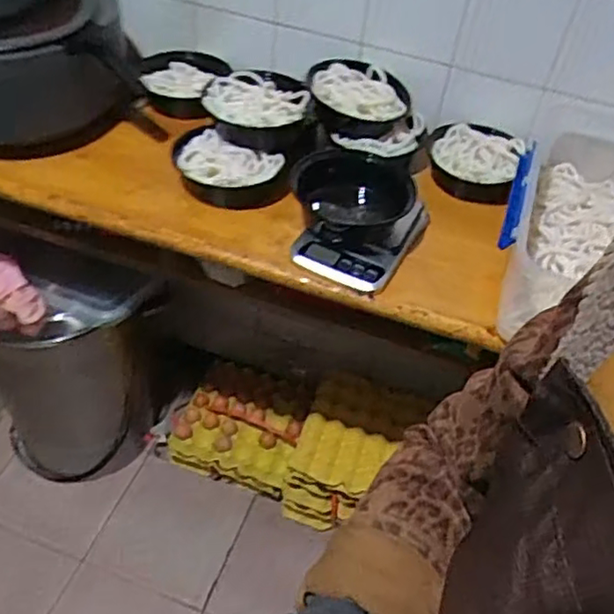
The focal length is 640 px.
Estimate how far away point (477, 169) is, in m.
1.008
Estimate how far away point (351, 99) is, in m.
1.004
